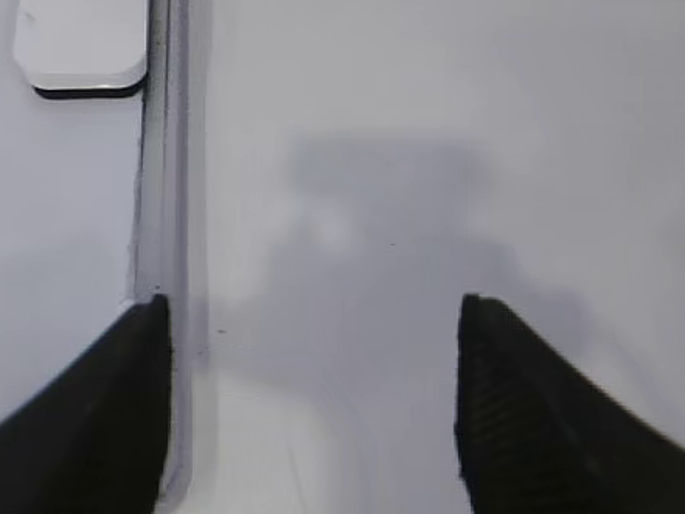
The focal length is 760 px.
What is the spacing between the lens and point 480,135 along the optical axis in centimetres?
39.9

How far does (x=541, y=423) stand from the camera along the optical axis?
0.088m

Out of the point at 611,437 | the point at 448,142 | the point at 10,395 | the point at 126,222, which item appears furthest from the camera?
the point at 448,142

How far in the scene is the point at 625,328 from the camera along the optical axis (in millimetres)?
351

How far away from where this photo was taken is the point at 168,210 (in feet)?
1.167

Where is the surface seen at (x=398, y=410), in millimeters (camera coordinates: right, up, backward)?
(23, -63, -321)

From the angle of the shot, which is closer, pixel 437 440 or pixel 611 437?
pixel 611 437

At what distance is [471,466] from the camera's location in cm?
11.6

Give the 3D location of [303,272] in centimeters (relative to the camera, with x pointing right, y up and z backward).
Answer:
(-1.8, -0.7, -34.8)

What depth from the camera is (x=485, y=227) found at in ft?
1.215

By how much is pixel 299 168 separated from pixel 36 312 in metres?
0.139

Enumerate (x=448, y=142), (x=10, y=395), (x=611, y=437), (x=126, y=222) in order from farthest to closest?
(x=448, y=142) > (x=126, y=222) > (x=10, y=395) > (x=611, y=437)

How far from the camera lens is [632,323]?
1.156 feet

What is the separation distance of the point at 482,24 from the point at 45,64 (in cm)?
24.5

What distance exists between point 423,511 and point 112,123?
0.742ft

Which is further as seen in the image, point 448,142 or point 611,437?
point 448,142

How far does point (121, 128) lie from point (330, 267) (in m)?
0.124

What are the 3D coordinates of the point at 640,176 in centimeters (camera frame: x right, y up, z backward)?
(15.3, 4.2, -39.6)

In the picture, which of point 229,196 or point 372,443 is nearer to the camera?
point 372,443

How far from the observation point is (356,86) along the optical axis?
1.338 feet

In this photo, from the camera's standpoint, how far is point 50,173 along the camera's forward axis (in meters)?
0.349

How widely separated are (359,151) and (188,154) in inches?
3.39

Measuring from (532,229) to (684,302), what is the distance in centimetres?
7.4
